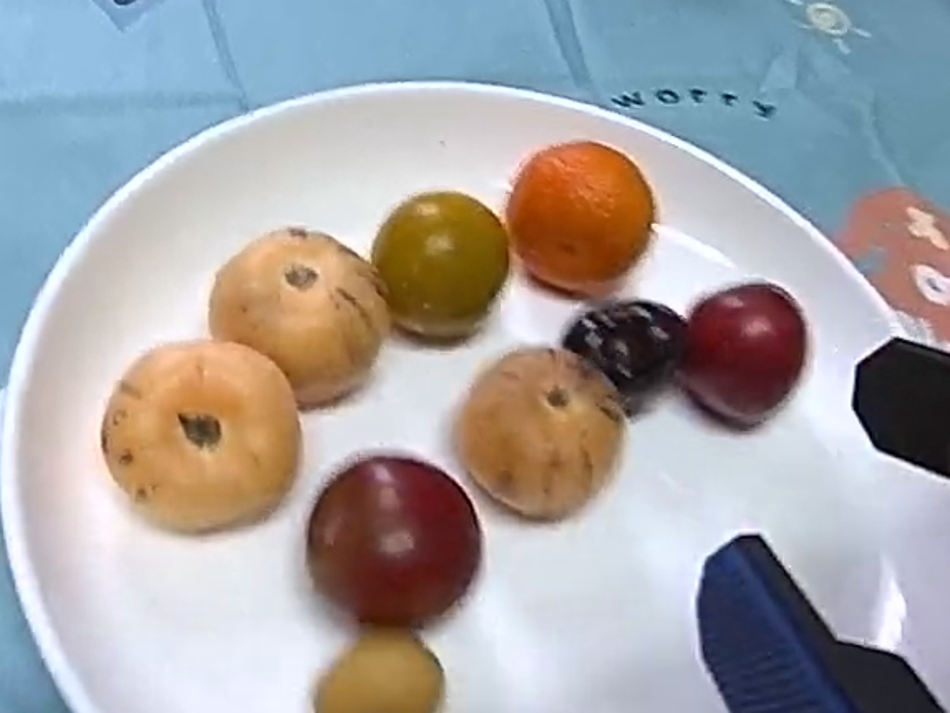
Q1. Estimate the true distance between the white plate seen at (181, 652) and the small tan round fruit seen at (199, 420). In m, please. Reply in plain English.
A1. The estimated distance from the small tan round fruit seen at (199, 420) to the white plate seen at (181, 652) is 0.053 m.

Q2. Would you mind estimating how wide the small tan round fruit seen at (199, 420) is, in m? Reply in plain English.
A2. Width-wise, the small tan round fruit seen at (199, 420) comes in at 0.045 m.

